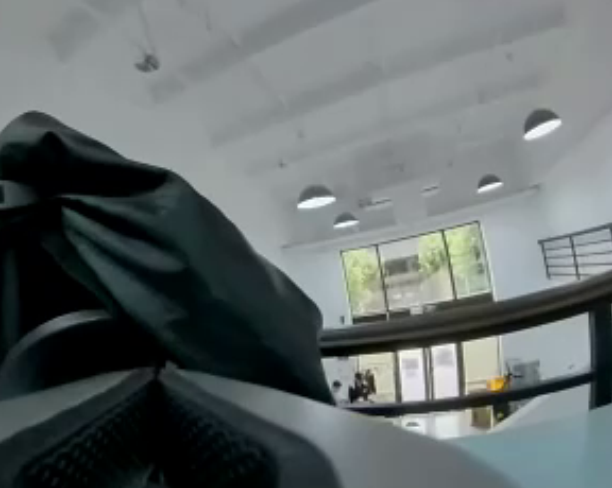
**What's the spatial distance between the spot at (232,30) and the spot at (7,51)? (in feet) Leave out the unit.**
7.4

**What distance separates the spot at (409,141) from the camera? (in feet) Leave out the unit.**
19.6

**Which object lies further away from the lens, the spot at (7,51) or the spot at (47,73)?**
spot at (47,73)

